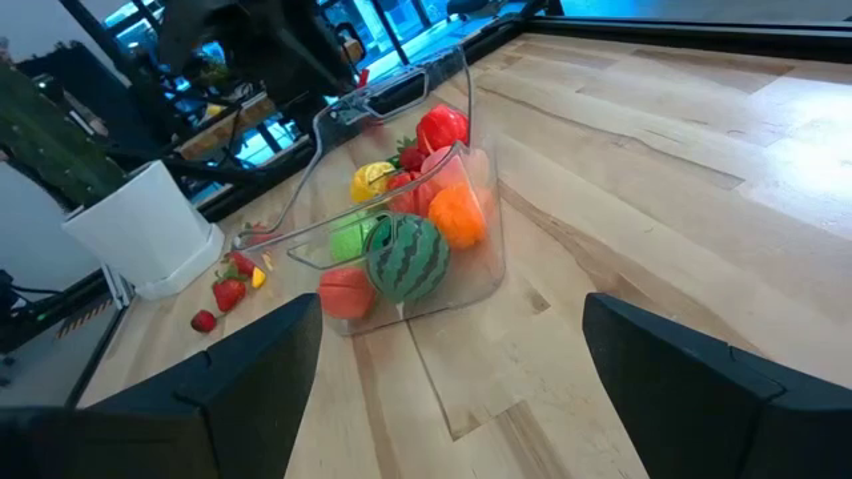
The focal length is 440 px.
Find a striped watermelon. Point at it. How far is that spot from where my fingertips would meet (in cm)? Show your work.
Where the fingertips would meet: pixel (466, 313), depth: about 10.9 cm
Striped watermelon: pixel (406, 268), depth: about 28.5 cm
Forward = object depth - fingertip depth = 28.5 - 10.9 = 17.6 cm
Right of the fingertips: about -2.2 cm
Down from the fingertips: about 0.0 cm
Straight-line distance = sqrt(forward^2 + right^2 + down^2) = sqrt(17.6^2 + (-2.2)^2 + 0.0^2) = 17.7 cm
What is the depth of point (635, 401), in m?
0.087
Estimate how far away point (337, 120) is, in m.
0.738
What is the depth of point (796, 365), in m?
0.183
